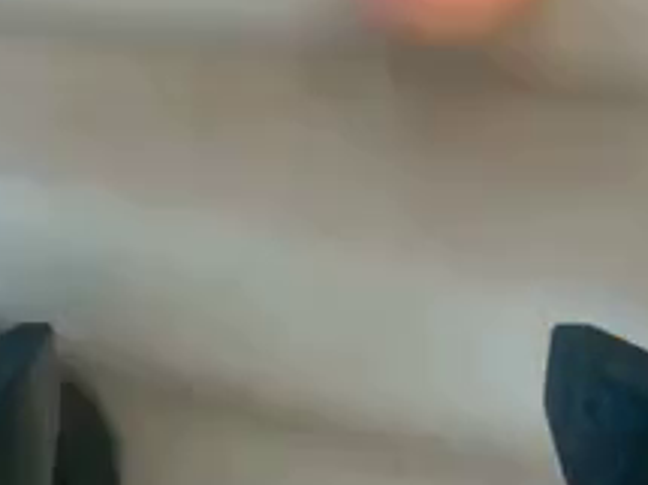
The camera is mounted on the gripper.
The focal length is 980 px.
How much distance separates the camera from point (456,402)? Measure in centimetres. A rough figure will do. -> Roughly 27 centimetres.
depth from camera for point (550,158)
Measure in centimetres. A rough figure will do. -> Roughly 26 centimetres.
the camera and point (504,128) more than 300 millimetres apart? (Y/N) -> N.
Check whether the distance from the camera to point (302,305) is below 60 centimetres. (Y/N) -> Y.
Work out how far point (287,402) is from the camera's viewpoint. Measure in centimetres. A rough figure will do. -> Roughly 28 centimetres.
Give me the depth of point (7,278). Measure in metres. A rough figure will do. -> Roughly 0.30 metres.
